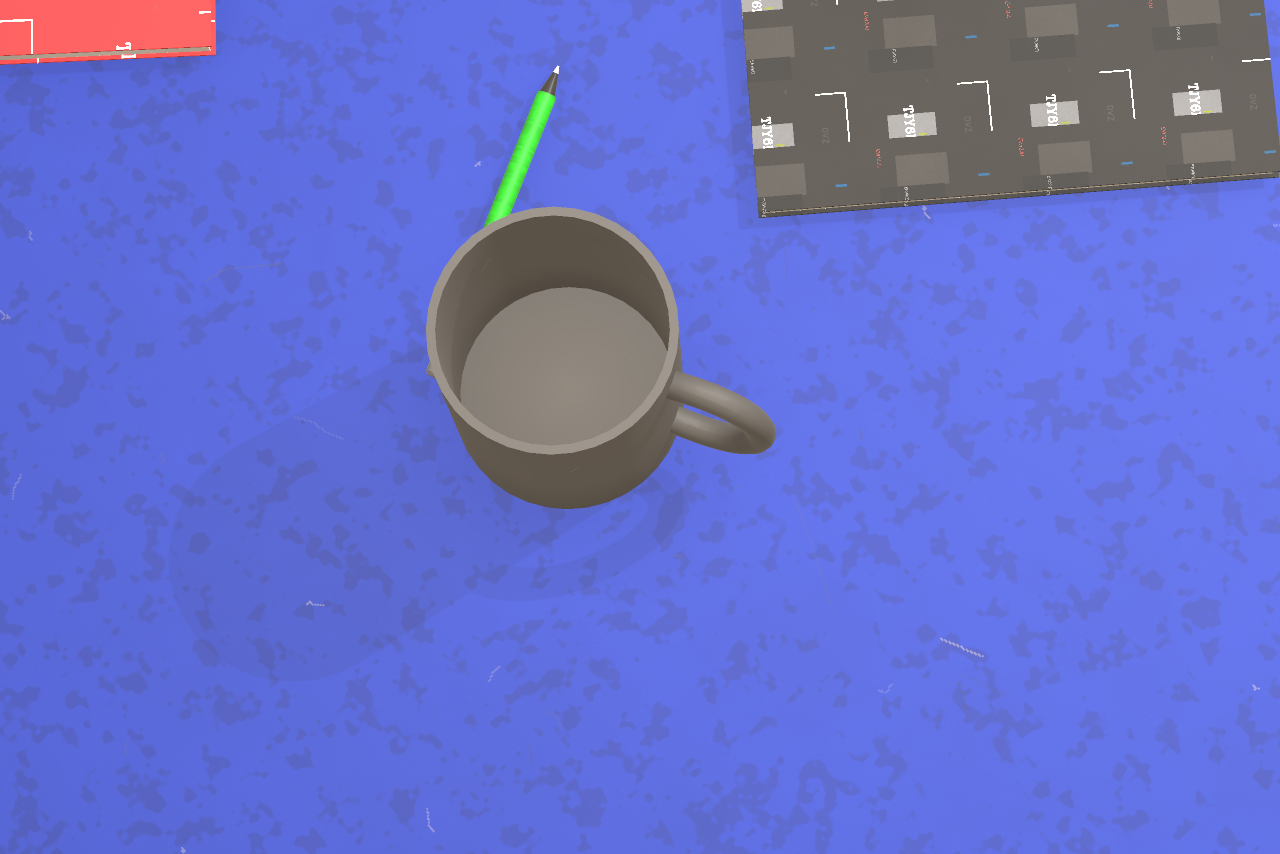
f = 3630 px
Q1. Tell me how far into the scene the mug at (571, 361) sits, measured from the camera. In metres, please.
A1. about 1.30 metres

Q2. Say the depth of pixel (599, 436). In metres, please.
A2. about 1.18 metres

Q3. distance camera pixel (265, 323)
In metres, please.
A3. about 1.31 metres

Q4. How far is pixel (1145, 25) to the mug at (571, 361)? In metres, please.
A4. about 0.24 metres

Q5. What's the range from the camera to pixel (283, 203)? In metres, please.
A5. about 1.32 metres

Q6. What depth does the camera see pixel (981, 254) at? In metres, please.
A6. about 1.31 metres

Q7. Distance of pixel (1145, 25) from the lens? In metres, please.
A7. about 1.31 metres

